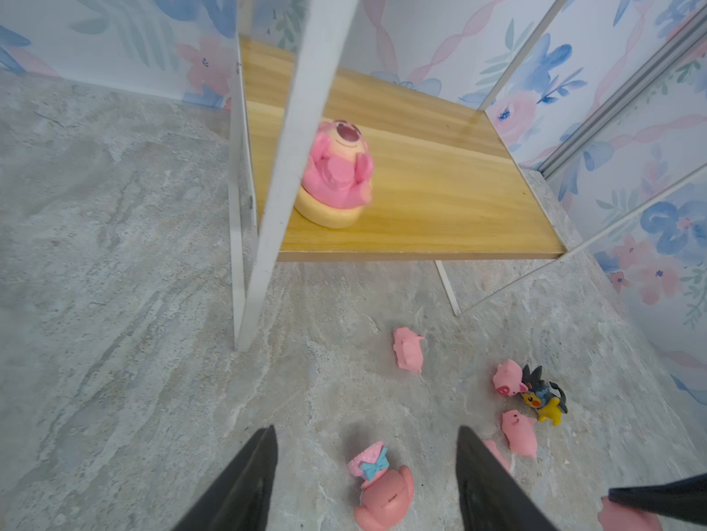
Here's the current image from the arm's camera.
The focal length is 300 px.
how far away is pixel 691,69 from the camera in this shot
55.1 cm
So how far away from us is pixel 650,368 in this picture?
52.3 cm
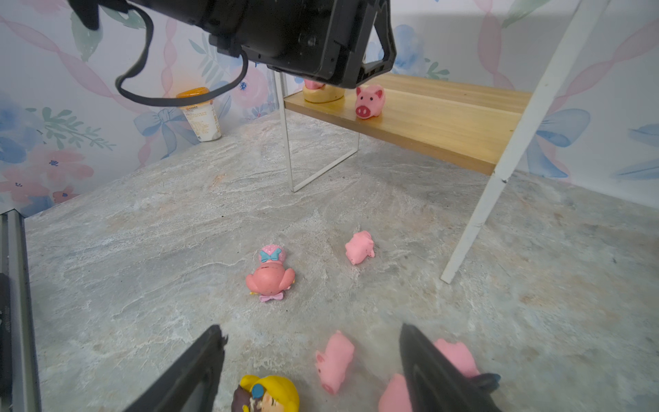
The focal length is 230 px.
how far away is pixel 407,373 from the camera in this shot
8.9 cm
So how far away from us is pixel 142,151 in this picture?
59.6 cm
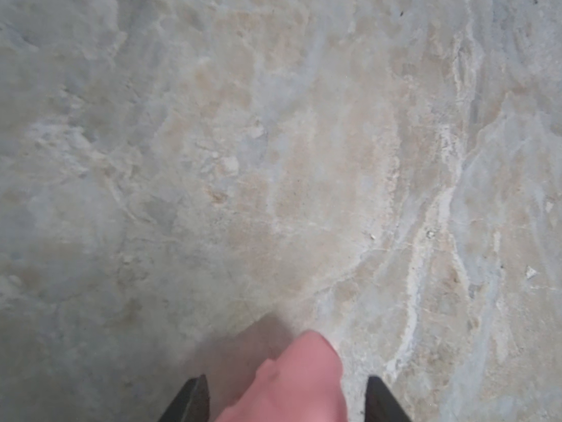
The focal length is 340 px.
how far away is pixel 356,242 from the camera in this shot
14.2 cm
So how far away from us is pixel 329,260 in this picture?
13.6 cm
